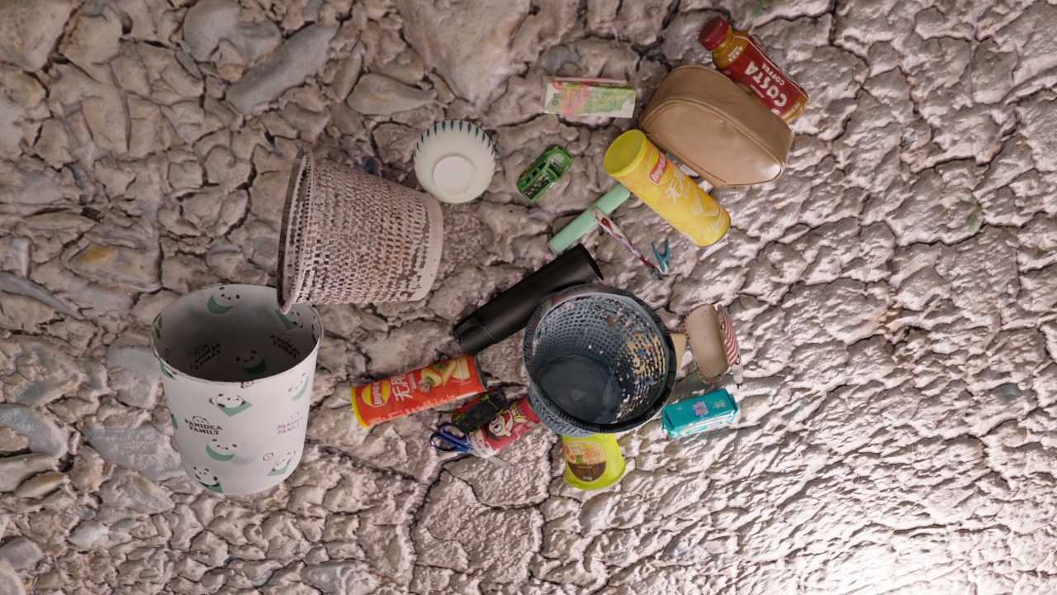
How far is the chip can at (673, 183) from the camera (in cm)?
108.0
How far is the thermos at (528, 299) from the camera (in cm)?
116.6
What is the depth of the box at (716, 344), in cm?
125.7
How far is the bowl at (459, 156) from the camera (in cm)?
105.5
